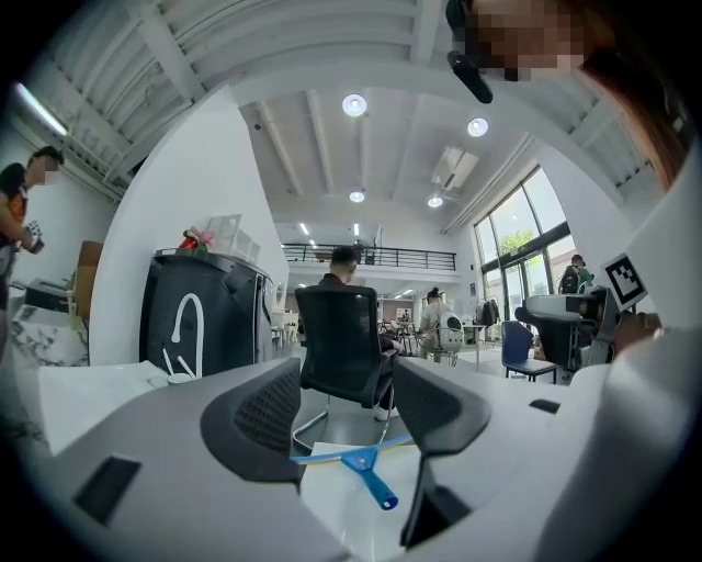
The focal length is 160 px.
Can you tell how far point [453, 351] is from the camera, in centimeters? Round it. 159 cm.
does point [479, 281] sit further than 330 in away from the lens nope
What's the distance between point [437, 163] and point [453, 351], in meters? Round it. About 5.97 m, straight-line.
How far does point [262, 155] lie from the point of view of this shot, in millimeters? 4525 mm from the camera.
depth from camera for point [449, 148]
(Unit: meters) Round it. Roughly 3.60 m.
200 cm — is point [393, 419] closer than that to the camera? yep
